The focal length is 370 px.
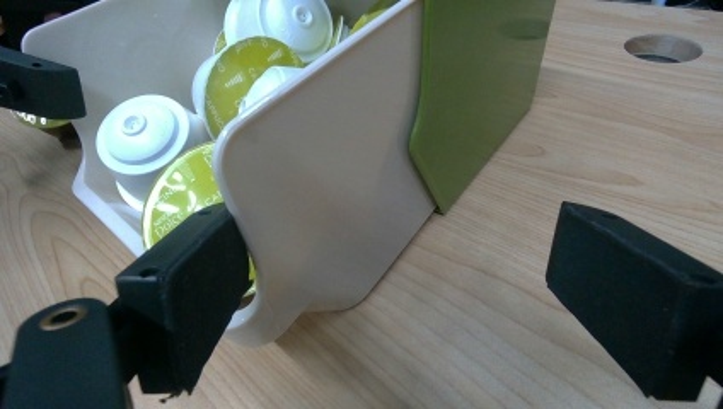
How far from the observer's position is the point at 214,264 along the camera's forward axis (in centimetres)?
7.3

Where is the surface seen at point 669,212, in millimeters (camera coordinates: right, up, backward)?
(153, -4, -182)

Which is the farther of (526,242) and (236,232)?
(526,242)

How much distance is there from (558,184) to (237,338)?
180 millimetres

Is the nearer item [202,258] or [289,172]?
[202,258]

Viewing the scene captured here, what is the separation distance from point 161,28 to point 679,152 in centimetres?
28.5

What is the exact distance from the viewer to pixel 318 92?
0.280 feet

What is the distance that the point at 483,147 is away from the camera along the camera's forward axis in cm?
20.4

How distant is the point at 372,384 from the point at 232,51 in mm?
147

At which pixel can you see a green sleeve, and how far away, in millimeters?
(478, 77), 161 millimeters

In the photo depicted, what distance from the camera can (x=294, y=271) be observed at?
10.8 cm

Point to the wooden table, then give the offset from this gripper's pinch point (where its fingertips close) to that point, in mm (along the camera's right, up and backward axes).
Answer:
[555,171], offset (102, 25, -99)

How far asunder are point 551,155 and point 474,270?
9.7cm

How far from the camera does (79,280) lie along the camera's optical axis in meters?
0.201

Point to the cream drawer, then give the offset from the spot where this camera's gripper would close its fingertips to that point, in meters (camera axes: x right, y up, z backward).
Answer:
[333,195], offset (-0.017, 0.009, 0.006)

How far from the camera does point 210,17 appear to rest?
0.196 m

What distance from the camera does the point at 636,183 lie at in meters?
0.198

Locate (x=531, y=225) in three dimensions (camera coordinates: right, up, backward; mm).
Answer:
(86, -11, -188)

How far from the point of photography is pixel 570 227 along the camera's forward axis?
7.9 cm

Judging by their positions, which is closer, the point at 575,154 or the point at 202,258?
the point at 202,258
